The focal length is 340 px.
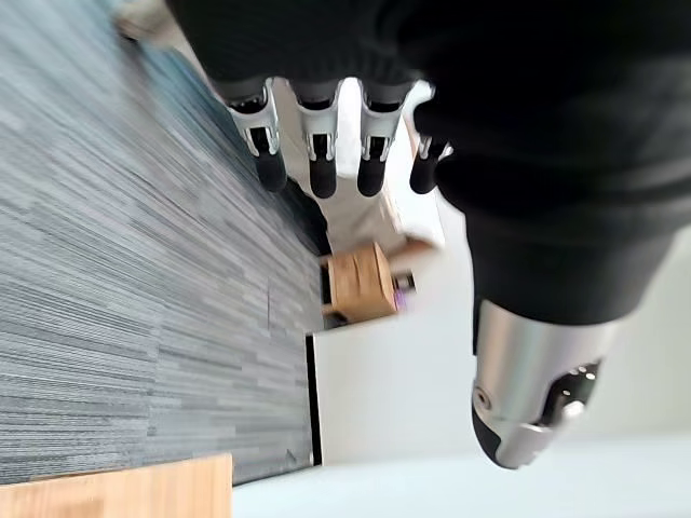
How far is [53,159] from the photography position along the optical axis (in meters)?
0.744

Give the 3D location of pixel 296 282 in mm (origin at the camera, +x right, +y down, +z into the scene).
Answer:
(-300, 25, 1808)

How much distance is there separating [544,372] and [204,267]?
3.902 ft

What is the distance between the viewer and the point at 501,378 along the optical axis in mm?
95

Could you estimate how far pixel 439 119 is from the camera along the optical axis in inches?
2.63

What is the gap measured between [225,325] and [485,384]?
118.2 centimetres

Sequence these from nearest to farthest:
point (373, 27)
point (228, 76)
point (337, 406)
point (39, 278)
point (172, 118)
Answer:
point (373, 27) → point (228, 76) → point (39, 278) → point (172, 118) → point (337, 406)

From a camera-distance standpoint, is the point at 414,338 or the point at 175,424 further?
the point at 414,338

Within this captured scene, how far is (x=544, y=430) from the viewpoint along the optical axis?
0.332ft

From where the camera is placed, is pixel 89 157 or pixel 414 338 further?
pixel 414 338

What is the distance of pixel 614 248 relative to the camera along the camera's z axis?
61mm

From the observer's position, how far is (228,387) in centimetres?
110.7

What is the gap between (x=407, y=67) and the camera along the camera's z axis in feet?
0.215

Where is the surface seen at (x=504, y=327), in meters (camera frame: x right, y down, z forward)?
(0.039, 0.013, 0.084)

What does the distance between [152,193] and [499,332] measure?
3.751 ft

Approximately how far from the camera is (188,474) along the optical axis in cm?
37.3

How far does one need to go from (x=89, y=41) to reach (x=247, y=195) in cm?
73.5

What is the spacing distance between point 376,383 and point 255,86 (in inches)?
61.04

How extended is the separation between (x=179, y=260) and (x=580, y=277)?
3.720 feet

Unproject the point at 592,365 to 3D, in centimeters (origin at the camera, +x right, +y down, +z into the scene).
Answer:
(6.0, 2.2, 8.3)

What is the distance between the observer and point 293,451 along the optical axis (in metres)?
1.390

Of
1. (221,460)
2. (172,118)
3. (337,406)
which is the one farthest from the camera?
(337,406)

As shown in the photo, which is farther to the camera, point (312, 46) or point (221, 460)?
point (221, 460)
